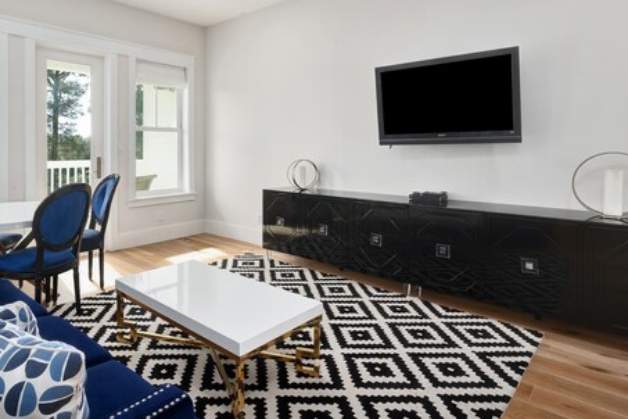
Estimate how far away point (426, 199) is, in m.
3.31
